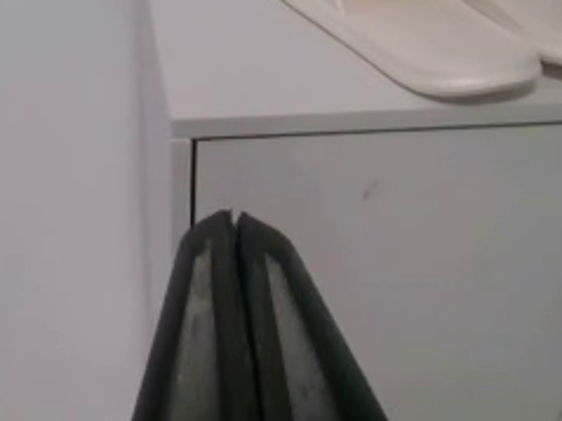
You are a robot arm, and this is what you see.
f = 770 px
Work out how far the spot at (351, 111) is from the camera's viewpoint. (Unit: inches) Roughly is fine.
12 in.
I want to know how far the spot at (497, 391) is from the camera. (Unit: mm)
442 mm.
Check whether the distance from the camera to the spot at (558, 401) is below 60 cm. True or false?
True.
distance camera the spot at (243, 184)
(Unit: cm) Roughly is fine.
32 cm.
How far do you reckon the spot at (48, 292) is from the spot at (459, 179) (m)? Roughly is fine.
0.41 m.
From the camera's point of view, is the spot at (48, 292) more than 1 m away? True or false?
False.
